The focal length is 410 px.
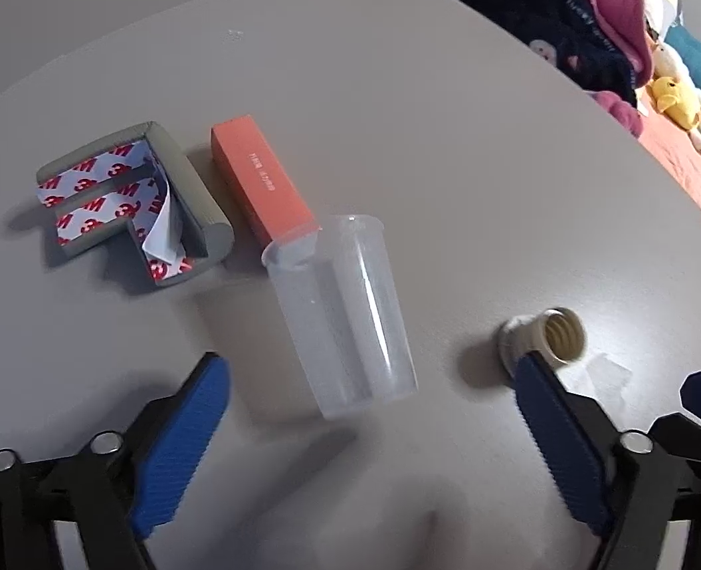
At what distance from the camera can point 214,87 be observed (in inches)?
7.44

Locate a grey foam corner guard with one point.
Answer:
[133, 209]

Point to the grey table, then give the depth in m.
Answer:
[439,102], 0.222 m

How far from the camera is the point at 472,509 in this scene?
0.132 m

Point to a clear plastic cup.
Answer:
(343, 315)

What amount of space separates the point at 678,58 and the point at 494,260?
158.9cm

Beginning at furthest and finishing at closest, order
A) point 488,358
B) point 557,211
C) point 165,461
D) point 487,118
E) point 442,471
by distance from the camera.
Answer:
point 487,118
point 557,211
point 488,358
point 442,471
point 165,461

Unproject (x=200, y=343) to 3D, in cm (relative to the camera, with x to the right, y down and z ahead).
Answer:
(-5.3, 2.1, 13.8)

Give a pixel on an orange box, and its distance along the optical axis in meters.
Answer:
(260, 185), 0.147 meters

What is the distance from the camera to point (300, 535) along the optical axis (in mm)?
118

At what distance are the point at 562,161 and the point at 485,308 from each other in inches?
5.15

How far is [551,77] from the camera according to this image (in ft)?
0.903

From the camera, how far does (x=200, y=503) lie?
115mm

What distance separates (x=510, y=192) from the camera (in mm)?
203

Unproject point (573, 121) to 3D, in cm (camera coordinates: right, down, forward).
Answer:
(16.4, -11.9, 25.3)

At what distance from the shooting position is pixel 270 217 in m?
0.143

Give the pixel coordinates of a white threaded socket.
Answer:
(545, 342)

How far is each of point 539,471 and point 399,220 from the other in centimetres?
12.4

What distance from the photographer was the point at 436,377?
15.2 cm

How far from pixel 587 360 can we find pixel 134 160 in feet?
0.705

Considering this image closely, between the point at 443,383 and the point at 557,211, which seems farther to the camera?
the point at 557,211

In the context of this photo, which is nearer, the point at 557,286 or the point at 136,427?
the point at 136,427
